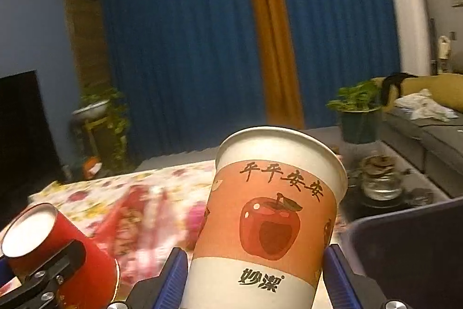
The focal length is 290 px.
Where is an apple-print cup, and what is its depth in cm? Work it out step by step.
Pixel: (278, 188)
Opposite edges: (204, 214), (323, 248)
Size in pixels = sqrt((323 - 204)**2 + (248 - 214)**2) = 124 px
Actual size ~ 4.7 cm
Distance = focal length * actual size / size in pixels = 290 * 4.7 / 124 = 11.0 cm
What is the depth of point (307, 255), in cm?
10.1
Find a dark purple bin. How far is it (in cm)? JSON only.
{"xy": [462, 257], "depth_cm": 29.8}
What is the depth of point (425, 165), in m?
1.751
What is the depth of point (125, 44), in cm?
268.7
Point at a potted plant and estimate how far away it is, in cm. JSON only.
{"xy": [358, 106], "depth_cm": 121.5}
